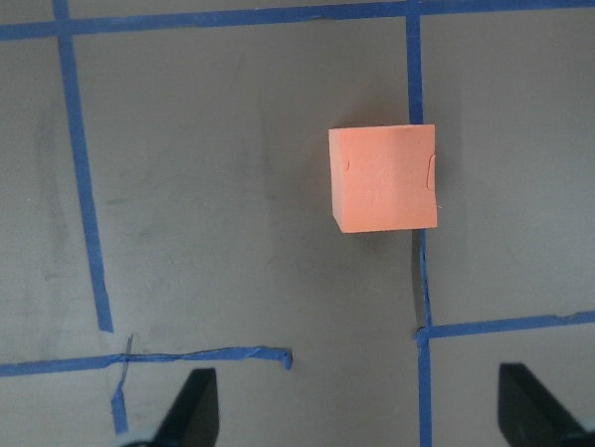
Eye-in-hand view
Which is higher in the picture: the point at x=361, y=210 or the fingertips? The point at x=361, y=210.
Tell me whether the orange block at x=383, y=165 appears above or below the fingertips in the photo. Above.
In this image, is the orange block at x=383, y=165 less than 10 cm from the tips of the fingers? No.
